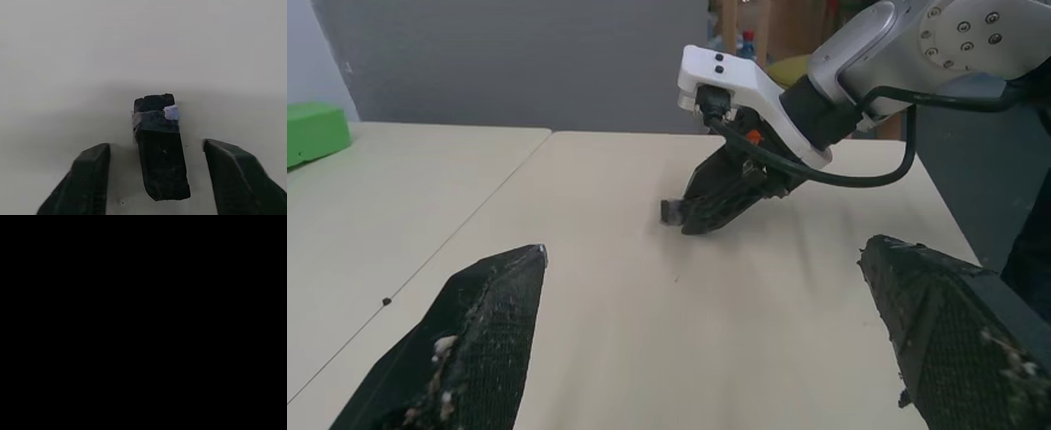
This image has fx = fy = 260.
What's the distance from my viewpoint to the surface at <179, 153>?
approx. 9.5 cm

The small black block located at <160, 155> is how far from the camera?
approx. 9.3 cm

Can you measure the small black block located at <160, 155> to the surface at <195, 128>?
approx. 2.5 cm

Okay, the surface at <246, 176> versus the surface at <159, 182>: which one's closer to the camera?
the surface at <246, 176>

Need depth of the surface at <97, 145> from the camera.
approx. 10.1 cm

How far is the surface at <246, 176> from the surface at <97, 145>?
approx. 5.5 cm

